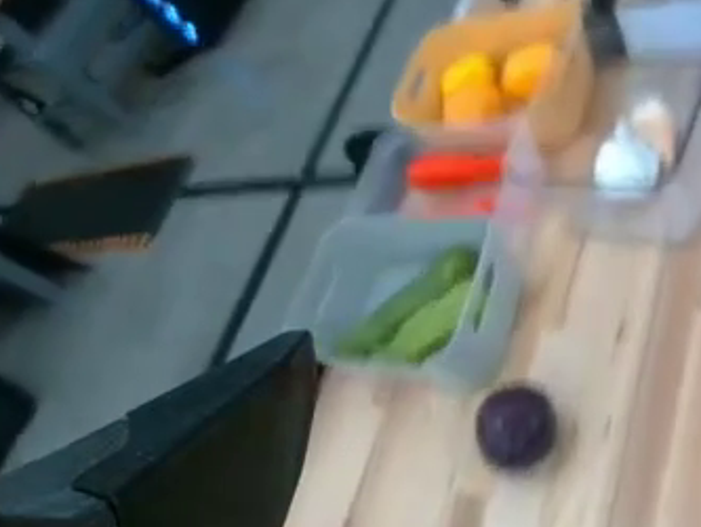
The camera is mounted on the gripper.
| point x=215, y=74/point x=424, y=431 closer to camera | point x=424, y=431 |
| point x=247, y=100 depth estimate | 314.2cm |
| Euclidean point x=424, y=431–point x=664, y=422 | 21.0cm |
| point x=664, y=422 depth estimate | 46.6cm |
